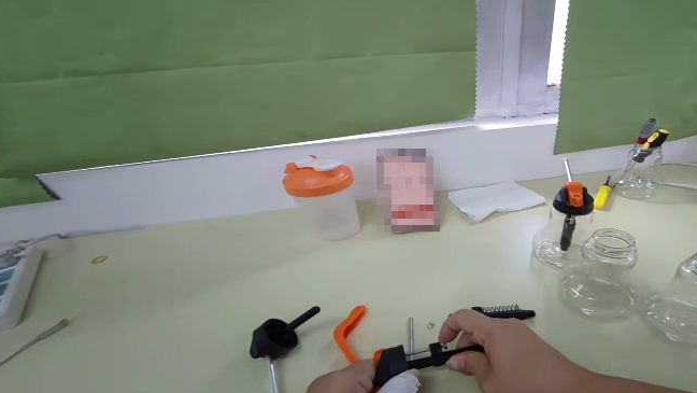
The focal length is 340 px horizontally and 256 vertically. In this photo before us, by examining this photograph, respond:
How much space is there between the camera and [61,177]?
64.5 centimetres

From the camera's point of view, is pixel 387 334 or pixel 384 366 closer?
pixel 384 366

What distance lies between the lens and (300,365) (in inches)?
14.34

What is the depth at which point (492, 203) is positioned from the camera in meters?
0.54

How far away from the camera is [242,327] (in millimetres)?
412

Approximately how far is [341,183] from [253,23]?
28.3cm

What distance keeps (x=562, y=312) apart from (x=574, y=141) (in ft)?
1.31

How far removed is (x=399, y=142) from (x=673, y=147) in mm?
556

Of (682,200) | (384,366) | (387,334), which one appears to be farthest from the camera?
(682,200)

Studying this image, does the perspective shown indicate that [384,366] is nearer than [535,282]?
Yes

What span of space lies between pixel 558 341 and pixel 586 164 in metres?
0.42

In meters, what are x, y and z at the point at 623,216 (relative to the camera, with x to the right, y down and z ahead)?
(0.406, 0.043, 0.434)

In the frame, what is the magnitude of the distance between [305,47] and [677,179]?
68.6 cm

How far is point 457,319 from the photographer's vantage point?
0.30m

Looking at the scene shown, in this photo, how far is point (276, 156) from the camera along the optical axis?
548mm

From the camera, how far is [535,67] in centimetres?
52.5

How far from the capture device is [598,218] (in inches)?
17.45

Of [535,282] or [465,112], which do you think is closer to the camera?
[535,282]

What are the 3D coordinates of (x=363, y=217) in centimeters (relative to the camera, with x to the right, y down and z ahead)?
(2.8, 4.3, 57.3)

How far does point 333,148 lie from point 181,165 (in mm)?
217

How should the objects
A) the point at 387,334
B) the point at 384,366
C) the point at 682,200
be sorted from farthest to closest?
the point at 682,200 → the point at 387,334 → the point at 384,366

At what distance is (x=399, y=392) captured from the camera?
265 millimetres

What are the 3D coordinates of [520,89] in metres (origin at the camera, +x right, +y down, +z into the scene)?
(0.302, -0.255, 0.548)
